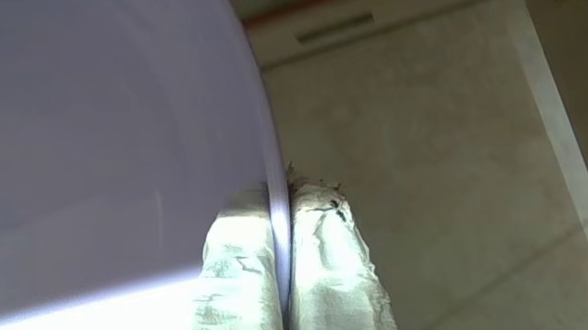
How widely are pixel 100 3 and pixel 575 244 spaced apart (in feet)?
1.936

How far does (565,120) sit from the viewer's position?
2.095 feet

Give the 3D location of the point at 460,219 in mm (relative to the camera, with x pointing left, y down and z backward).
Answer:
(-174, 60, -653)

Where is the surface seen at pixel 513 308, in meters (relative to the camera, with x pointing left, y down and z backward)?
(-0.227, 0.151, -0.637)

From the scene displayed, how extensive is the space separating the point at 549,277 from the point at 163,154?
572 millimetres

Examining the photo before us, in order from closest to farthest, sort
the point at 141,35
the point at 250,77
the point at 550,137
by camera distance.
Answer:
the point at 250,77
the point at 141,35
the point at 550,137

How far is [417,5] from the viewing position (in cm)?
58.9

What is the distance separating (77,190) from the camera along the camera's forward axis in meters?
0.170

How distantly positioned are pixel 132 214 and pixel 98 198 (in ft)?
0.040

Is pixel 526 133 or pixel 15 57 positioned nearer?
pixel 15 57

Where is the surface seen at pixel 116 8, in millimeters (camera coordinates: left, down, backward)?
(47, -41, -157)

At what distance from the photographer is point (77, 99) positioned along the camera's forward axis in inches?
6.61

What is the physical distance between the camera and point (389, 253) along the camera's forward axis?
2.182ft

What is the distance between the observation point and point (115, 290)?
0.165 meters

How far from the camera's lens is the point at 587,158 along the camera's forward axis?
22.46 inches

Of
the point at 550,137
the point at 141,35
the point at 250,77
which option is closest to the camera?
the point at 250,77

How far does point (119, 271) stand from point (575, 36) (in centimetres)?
43.9

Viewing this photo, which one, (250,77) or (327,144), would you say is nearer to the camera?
(250,77)

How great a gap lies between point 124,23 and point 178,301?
75 mm

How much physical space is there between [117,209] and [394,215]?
20.79 inches

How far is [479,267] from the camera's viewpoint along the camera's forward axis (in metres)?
0.647

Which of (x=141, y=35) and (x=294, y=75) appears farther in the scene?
(x=294, y=75)

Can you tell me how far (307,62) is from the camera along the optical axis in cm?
69.4
